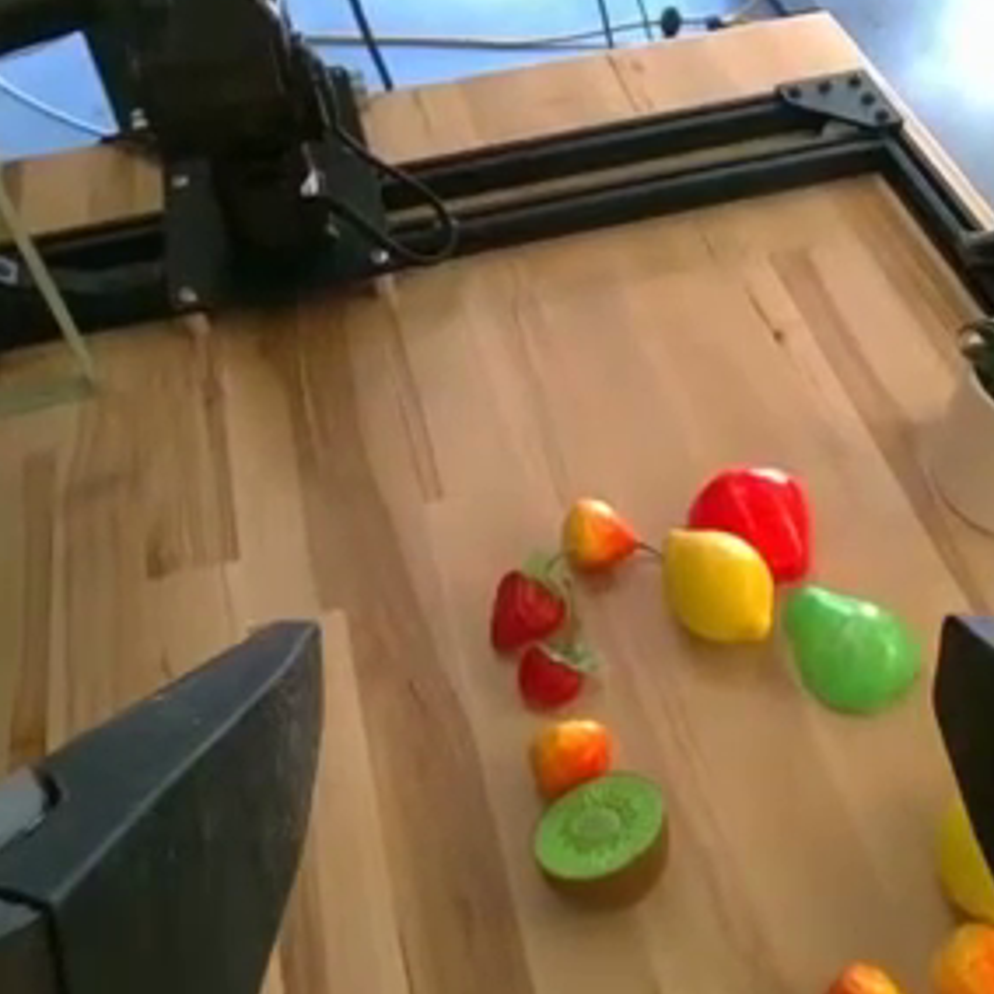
How far should the jaws open to grab the fruit @ (719, 582)?

4.7 centimeters

Depth estimate for the fruit @ (719, 582), please.

47.1 centimeters

